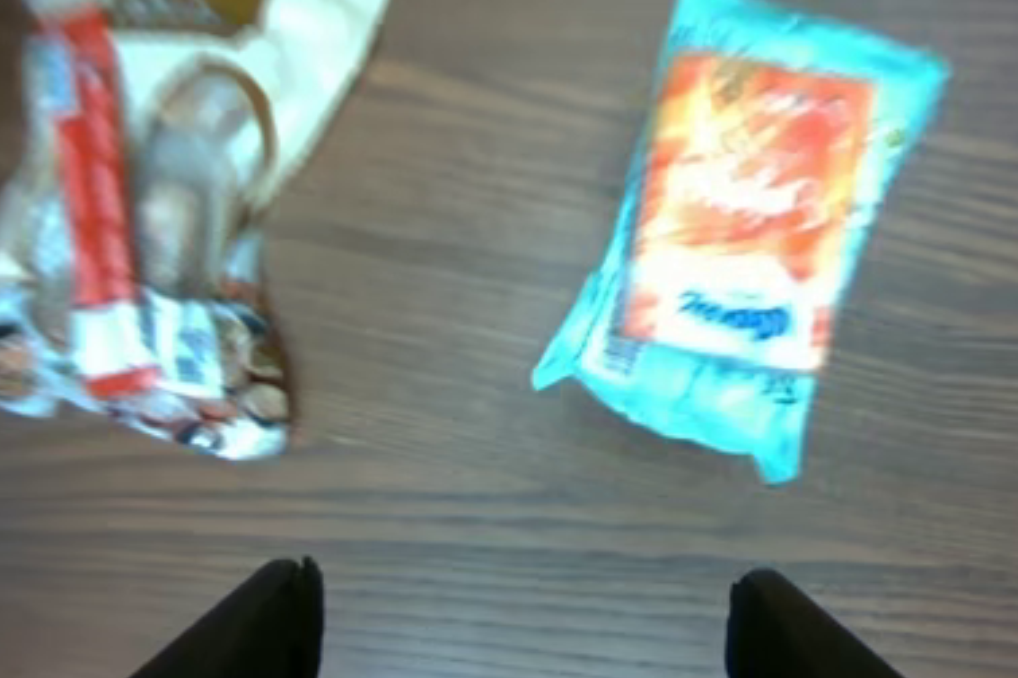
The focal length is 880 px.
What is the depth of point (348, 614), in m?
0.369
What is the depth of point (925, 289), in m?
0.337
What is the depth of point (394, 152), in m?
0.368
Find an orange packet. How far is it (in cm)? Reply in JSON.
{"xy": [758, 146], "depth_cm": 21.9}
